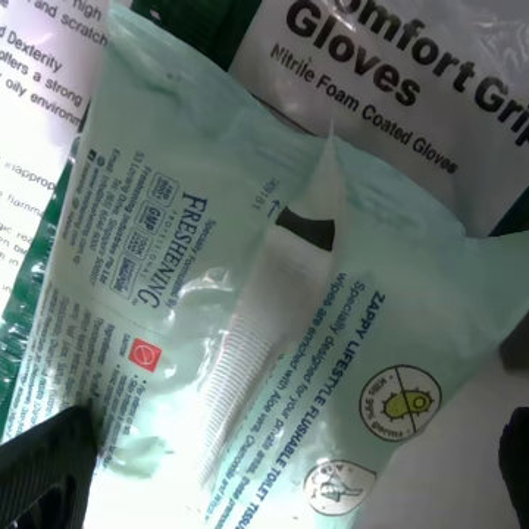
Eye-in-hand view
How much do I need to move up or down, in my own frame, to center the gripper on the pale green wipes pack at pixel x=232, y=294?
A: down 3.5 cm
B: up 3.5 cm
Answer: B
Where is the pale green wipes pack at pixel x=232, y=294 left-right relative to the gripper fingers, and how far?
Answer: Left 0.9 cm
